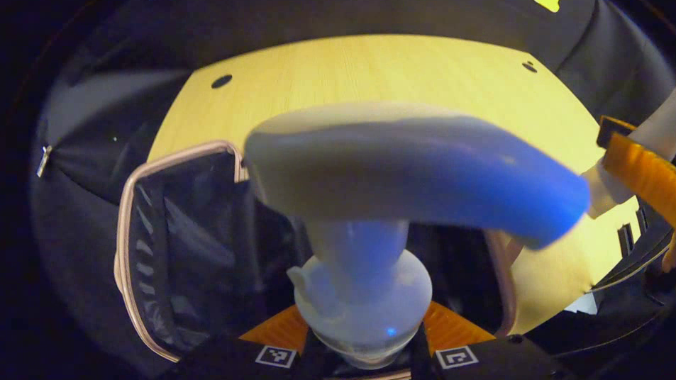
> Estimate how far from the lens pixel 284,220 is. Give it in inches.
8.8
> What's the camera depth reading for pixel 418,93 (inches)?
14.9
> what is distance of pixel 501,75 to the camera
Give it in inches.
15.8
> What depth does the camera see pixel 473,347 at (inches)?
2.1
> Based on this photo, what's the distance between pixel 284,220 and pixel 501,75 (inches)?
24.1
> Measure pixel 499,90 to pixel 493,344, straight line. Give it in inches.
21.7
> Guess how far pixel 493,344 is from the lens. Give it in inches.
2.0
> Quick one: depth of pixel 201,313 (inches)?
7.1
